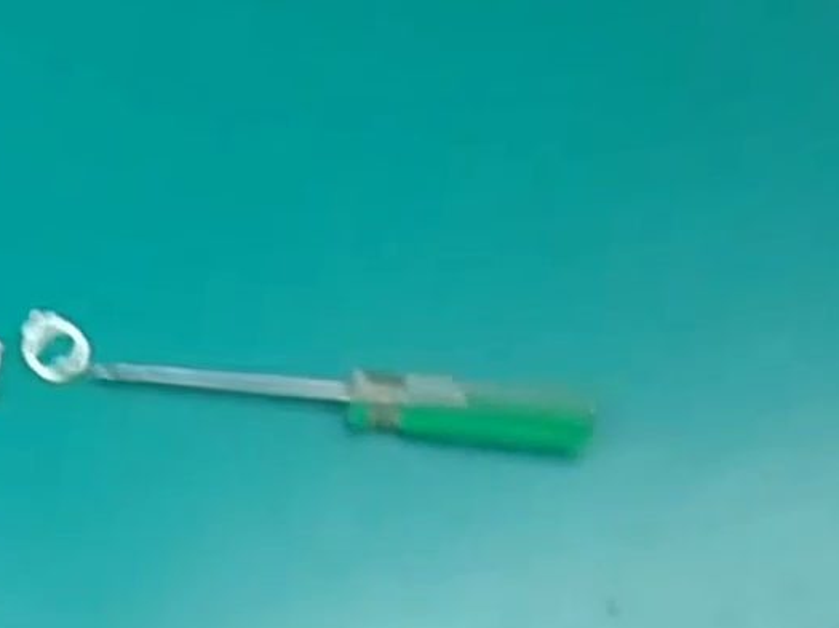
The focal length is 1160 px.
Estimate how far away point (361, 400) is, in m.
0.267
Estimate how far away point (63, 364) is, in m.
0.283
